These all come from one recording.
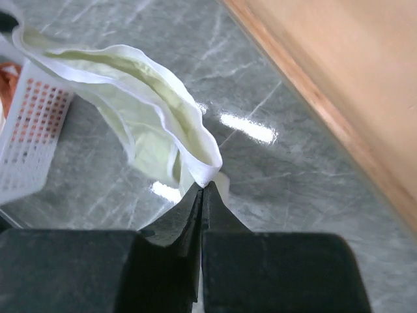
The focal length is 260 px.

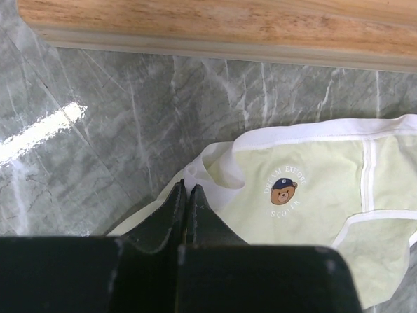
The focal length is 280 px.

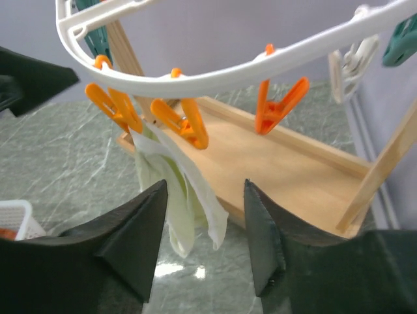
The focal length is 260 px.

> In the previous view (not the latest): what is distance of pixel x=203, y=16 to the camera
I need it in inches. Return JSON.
{"estimate_in": 4.3}
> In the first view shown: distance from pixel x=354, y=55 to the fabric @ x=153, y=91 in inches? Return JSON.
{"estimate_in": 9.0}
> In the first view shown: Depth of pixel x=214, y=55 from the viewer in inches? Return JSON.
{"estimate_in": 13.6}
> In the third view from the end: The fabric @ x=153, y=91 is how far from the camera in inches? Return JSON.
{"estimate_in": 7.1}
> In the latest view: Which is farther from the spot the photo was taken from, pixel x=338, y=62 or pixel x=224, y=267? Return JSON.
{"estimate": "pixel x=224, y=267"}
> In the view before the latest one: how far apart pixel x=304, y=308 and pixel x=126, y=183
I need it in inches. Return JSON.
{"estimate_in": 5.8}
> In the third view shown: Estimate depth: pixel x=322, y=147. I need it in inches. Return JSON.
{"estimate_in": 21.3}
